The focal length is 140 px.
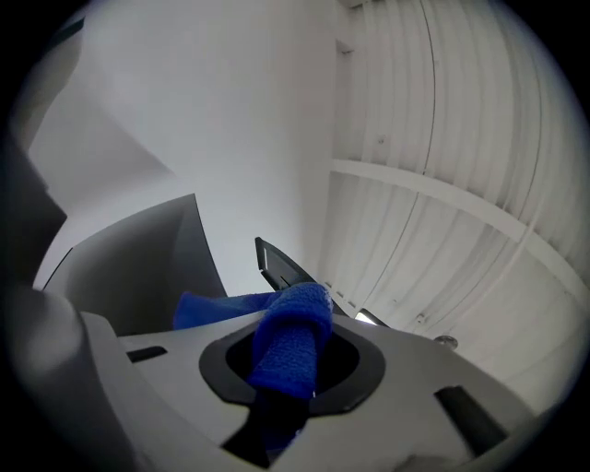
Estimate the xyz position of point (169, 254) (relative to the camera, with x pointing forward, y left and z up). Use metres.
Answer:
(0.191, 0.219, -0.029)

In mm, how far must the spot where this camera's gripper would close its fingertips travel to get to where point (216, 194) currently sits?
782

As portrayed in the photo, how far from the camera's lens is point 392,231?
107.6 centimetres

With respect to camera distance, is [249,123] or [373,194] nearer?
[249,123]

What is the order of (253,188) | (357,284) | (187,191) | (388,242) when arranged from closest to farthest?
(187,191), (253,188), (388,242), (357,284)

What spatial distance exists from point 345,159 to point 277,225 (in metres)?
0.92

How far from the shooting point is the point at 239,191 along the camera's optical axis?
0.77 m

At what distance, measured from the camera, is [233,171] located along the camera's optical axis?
691mm

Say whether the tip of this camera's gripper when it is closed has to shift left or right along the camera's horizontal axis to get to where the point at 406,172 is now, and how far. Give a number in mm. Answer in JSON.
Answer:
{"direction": "right", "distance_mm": 701}

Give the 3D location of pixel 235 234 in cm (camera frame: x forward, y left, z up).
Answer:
(88.2, 40.2, 2.4)

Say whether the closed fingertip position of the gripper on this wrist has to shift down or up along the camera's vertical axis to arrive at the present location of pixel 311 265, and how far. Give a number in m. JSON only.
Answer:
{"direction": "down", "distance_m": 0.284}

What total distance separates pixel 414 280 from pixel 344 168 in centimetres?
117.8

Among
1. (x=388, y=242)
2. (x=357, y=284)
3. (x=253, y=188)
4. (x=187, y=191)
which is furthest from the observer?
(x=357, y=284)

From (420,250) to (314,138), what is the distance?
3.985 feet

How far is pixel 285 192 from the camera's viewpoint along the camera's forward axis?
3.224ft

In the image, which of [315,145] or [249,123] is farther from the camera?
[315,145]

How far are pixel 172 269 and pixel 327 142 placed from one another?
1252 mm

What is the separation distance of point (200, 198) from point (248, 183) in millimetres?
287

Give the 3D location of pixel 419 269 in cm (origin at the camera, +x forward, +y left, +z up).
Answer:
(95.4, -106.5, -27.1)

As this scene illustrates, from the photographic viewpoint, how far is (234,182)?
0.72m

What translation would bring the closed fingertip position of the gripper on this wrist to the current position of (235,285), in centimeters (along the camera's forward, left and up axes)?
(97.4, 49.9, -34.1)

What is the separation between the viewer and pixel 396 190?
3.047 ft

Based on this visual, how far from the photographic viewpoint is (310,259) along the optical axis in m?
1.65

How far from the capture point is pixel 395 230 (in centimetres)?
105.1

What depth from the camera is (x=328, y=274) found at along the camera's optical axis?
1994 mm

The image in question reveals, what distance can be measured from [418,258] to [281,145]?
1.36 metres

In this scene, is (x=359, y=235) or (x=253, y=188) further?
(x=359, y=235)
